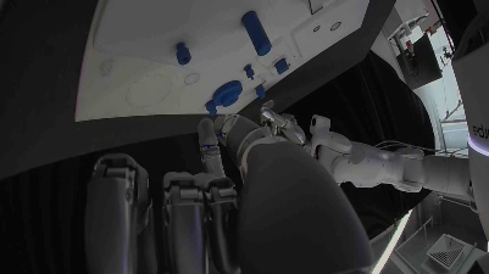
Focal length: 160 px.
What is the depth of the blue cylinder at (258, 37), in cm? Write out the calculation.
Physical size ~ 4.2 cm
Edge pixels: (246, 12), (266, 54)
Size in the image = sqrt((266 - 246)**2 + (54 - 12)**2) = 47 px
Distance = focal length * physical size / size in the image = 160 * 4.2 / 47 = 14.3 cm
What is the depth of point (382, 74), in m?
1.096
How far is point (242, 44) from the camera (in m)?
0.189
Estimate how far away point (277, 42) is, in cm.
23.3
